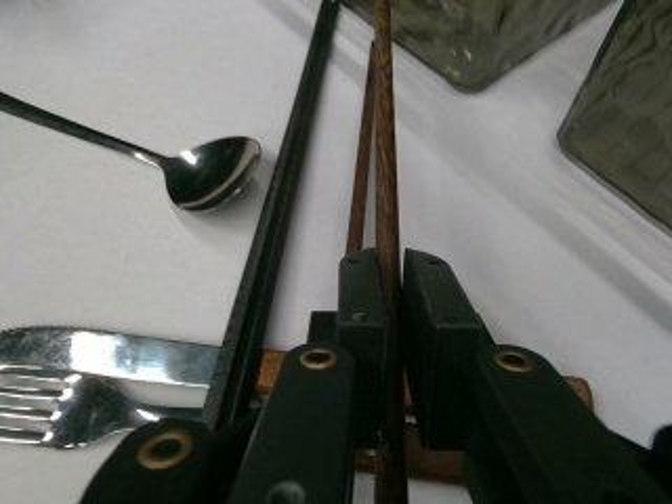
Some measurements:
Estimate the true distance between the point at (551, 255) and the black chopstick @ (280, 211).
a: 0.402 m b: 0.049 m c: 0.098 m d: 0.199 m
c: 0.098 m
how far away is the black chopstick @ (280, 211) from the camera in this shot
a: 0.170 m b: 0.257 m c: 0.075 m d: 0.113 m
a: 0.170 m
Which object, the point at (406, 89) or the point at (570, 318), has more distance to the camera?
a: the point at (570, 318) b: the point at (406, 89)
b: the point at (406, 89)
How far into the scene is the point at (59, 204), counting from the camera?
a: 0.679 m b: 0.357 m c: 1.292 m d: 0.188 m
d: 0.188 m
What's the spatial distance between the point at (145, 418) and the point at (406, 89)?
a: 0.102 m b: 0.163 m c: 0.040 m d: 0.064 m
b: 0.163 m
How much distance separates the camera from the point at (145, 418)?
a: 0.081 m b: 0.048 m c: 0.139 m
c: 0.139 m
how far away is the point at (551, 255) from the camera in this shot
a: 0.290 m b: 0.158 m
b: 0.158 m
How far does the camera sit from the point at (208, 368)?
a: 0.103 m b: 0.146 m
b: 0.146 m
